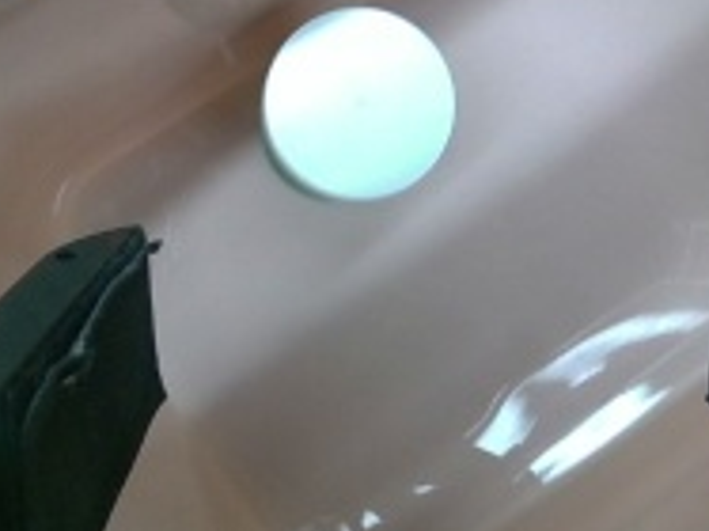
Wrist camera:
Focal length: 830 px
Question: Tell me the distance from the viewpoint to the spot at [570, 403]. Answer in a sentence.
Answer: The range from the camera to the spot at [570, 403] is 24 centimetres.

Question: Okay, the spot at [369, 28] versus the spot at [418, 320]: which one's closer to the camera? Answer in a sentence.
Answer: Of the two, the spot at [369, 28] and the spot at [418, 320], the one nearest the camera is the spot at [369, 28].

Question: depth from camera for the spot at [350, 324]
Answer in a sentence.
Answer: Measured from the camera, the spot at [350, 324] is 23 centimetres away.

Question: Can you estimate how far the spot at [453, 168] is from the spot at [570, 403]? Answer in a sentence.
Answer: The estimated distance from the spot at [453, 168] to the spot at [570, 403] is 8 centimetres.

Question: What's the distance to the spot at [509, 286] from the camera position? Answer in a sentence.
Answer: As far as I can tell, the spot at [509, 286] is 23 centimetres from the camera.

Question: Is the spot at [453, 168] less than 10 centimetres out from the lens?
Answer: no

